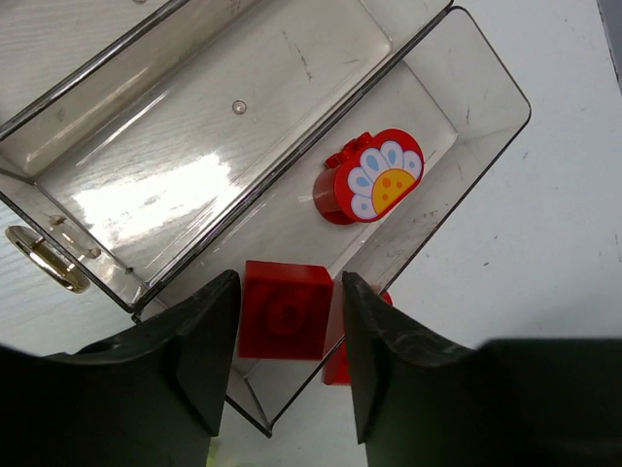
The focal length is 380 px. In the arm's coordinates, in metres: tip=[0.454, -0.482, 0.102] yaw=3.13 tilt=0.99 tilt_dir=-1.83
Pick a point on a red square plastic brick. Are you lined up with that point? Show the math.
Red square plastic brick: pixel (286, 297)
Going straight down, the gripper lands at: (289, 280)
Gap right in the picture ≈ -0.005 m
Gap up in the picture ≈ -0.005 m
Picture right, in the arm's axes = (cos(yaw), sin(yaw)) = (cos(3.13), sin(3.13)) = (-1.000, 0.012)
Picture up, in the arm's axes = (-sin(yaw), cos(yaw)) = (-0.012, -1.000)
Move = gap right * picture right + gap up * picture up = -0.005 * (-1.000, 0.012) + (-0.005) * (-0.012, -1.000) = (0.005, 0.005) m
Goal = tip + move = (0.454, -0.482) + (0.005, 0.005) = (0.459, -0.477) m
Distance to move = sqrt(0.005^2 + 0.005^2) = 0.007 m
Lined up (within 0.02 m)? 0.007 < 0.02, so yes
